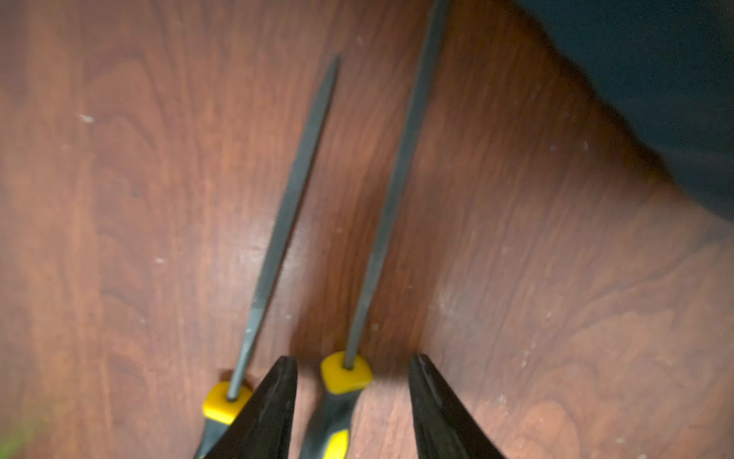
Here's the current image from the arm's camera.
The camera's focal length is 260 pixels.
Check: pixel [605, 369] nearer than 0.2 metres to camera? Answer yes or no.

Yes.

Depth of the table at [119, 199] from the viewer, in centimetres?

Approximately 8.3 centimetres.

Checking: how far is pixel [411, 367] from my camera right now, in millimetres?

Approximately 90 millimetres.

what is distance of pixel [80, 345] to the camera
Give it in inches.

Approximately 3.9 inches.

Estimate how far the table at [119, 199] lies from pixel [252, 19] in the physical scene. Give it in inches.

Approximately 2.6 inches.

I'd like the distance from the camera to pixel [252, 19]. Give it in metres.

Approximately 0.069 metres.

